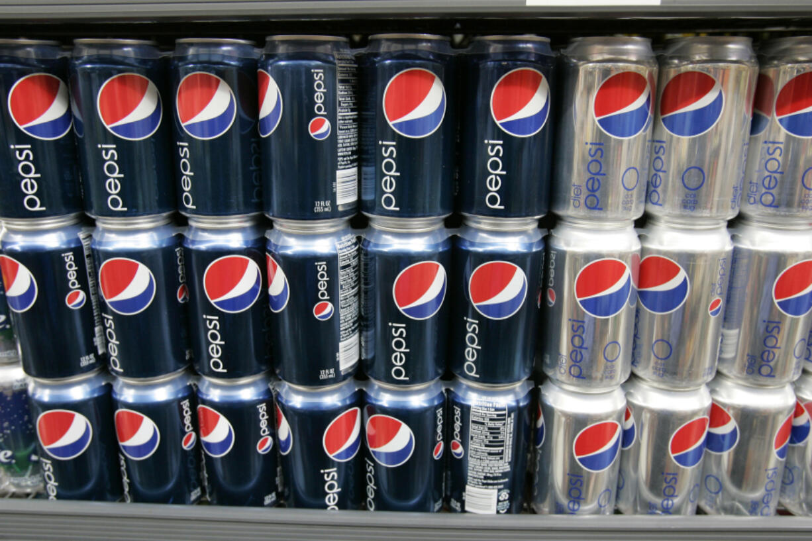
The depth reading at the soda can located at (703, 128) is 46 centimeters.
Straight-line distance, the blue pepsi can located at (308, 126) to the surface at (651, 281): 26 centimeters.
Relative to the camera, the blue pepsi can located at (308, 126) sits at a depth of 45 centimeters.
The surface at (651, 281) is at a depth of 49 centimeters.
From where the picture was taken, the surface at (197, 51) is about 46 centimeters away.
